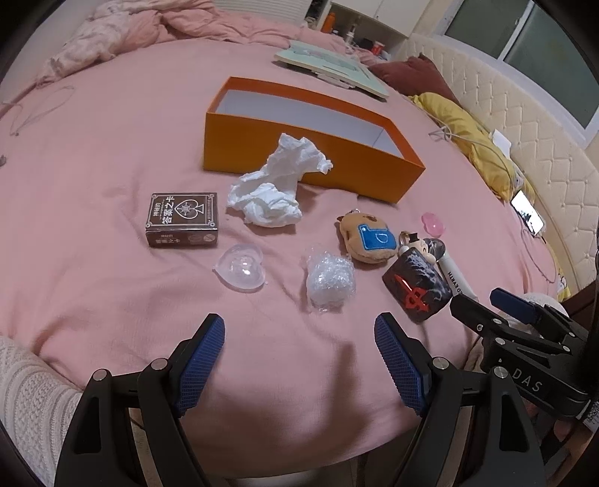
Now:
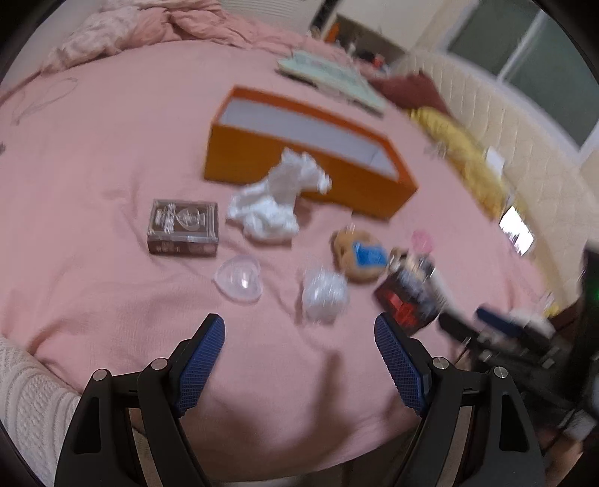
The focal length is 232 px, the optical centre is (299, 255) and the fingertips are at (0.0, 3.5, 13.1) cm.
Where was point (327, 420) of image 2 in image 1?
[339, 411]
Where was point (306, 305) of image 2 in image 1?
[311, 291]
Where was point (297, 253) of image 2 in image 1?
[300, 239]
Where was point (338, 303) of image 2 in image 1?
[344, 288]
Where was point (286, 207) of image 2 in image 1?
[287, 193]
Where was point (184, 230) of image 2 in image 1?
[183, 221]
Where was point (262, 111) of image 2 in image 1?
[259, 100]
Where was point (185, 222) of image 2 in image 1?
[183, 213]
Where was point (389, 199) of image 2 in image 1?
[394, 180]
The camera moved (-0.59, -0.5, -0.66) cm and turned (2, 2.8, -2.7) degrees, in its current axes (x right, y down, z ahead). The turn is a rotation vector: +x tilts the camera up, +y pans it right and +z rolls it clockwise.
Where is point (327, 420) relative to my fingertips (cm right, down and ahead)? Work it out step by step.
In image 1: (339, 411)
Lens distortion: too large to triangulate
Depth by eye ≈ 12.9 cm
Right of the camera ≈ 1.9 cm
Down from the camera ≈ 11.4 cm
Offset = (right, down, depth) - fingertips = (1.9, 11.4, 12.9) - (0.0, 3.5, 13.1) = (1.9, 7.9, -0.2) cm
Would closing now pinch that exact spot? no
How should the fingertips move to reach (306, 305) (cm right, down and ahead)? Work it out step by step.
In image 1: (311, 291)
Lens distortion: small
With the camera's turn undone = (311, 291) rotated by (-2, -2.8, 2.7) degrees = (298, 300)
Shift in x = 298 - 306 = -8 px, too small to triangulate
Depth by eye ≈ 15.9 cm
Right of the camera = (x - centre x) * depth / focal length = (306 - 299) * 15.9 / 232 = 0.5 cm
Down from the camera = (y - centre y) * depth / focal length = (305 - 255) * 15.9 / 232 = 3.4 cm
Offset = (right, down, depth) - fingertips = (0.5, 3.4, 15.9) - (0.0, 3.5, 13.1) = (0.5, -0.1, 2.8) cm
Would closing now pinch that exact spot? no
